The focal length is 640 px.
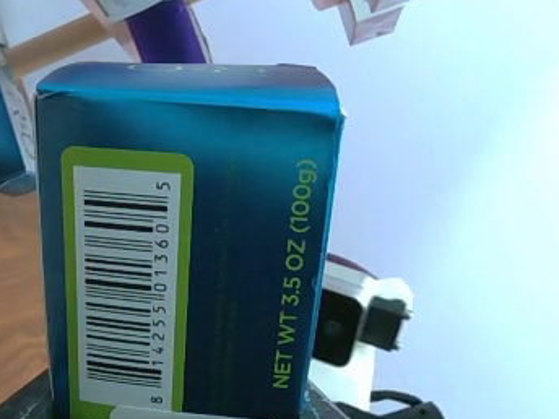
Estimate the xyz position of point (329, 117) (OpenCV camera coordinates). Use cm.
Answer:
(0.7, -1.4, 9.8)

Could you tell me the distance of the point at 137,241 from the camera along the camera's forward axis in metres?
0.103

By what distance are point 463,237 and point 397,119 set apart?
170mm

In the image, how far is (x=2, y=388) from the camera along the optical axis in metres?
0.456

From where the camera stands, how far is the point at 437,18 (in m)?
0.833

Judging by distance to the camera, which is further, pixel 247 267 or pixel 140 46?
pixel 140 46

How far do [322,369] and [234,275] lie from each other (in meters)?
0.204

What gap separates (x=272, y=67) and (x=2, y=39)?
1.687 feet

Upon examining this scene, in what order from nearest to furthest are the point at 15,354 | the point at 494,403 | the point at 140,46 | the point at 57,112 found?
1. the point at 57,112
2. the point at 140,46
3. the point at 15,354
4. the point at 494,403

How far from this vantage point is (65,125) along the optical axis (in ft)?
0.322

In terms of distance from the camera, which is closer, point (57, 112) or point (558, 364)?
point (57, 112)

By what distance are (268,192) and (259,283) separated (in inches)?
0.62

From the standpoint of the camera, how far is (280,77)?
10.9 centimetres

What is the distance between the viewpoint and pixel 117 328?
0.108 m

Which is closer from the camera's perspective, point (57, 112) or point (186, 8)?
point (57, 112)

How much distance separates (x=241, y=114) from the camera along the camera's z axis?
9.7 cm

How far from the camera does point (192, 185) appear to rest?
10.1cm

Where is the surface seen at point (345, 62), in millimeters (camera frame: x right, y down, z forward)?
(80, -183, 835)

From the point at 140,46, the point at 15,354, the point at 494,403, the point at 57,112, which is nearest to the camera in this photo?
the point at 57,112

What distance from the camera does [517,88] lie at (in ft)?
2.710

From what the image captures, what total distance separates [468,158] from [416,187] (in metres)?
0.072

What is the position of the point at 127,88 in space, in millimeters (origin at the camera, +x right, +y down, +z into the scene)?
(-24, -19, 98)
